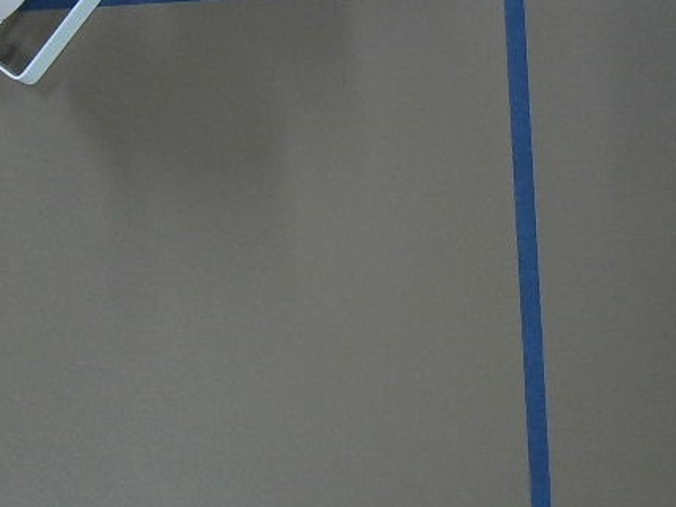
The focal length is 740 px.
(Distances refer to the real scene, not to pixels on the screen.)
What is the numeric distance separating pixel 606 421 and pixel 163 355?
0.731ft

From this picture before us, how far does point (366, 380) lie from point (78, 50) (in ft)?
0.722

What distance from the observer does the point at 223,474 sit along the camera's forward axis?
37.7cm

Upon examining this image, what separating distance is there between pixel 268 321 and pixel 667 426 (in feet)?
0.670

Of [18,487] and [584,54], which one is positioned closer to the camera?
[584,54]

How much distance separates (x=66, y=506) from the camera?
15.08 inches

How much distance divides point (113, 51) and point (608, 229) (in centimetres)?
26.3

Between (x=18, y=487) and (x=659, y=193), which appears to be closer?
(x=659, y=193)

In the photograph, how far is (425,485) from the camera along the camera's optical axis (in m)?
0.370

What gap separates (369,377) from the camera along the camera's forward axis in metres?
0.370

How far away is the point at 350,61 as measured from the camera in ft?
1.204

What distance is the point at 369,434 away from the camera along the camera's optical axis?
371 millimetres

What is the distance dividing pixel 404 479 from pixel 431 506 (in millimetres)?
19

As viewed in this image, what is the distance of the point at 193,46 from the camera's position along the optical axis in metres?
0.372

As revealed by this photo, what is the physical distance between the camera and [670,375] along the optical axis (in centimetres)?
35.9

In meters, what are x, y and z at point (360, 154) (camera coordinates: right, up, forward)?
(0.011, 0.049, 0.368)

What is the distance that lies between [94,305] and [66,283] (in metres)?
0.018

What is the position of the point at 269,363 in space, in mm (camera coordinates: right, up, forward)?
(-34, -55, 374)

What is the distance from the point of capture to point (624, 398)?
36.1cm

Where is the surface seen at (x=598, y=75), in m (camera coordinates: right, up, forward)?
(0.130, 0.089, 0.358)
